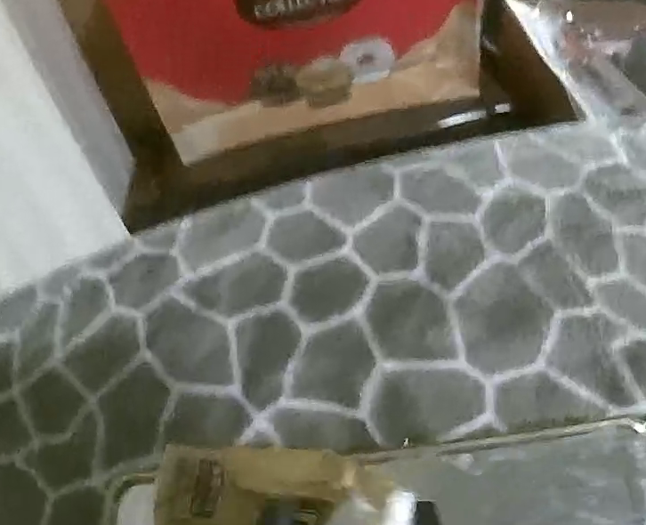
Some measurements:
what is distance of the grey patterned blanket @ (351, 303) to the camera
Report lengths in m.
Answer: ~0.185 m
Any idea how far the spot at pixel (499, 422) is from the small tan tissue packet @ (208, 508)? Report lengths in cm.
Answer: ~8.6 cm
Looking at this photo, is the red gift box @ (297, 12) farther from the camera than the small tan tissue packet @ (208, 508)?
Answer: yes
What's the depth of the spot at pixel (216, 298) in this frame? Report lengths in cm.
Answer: ~19.9 cm
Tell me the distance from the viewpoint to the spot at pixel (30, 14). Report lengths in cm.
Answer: ~43.3 cm
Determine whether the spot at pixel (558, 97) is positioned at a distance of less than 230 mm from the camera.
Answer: no
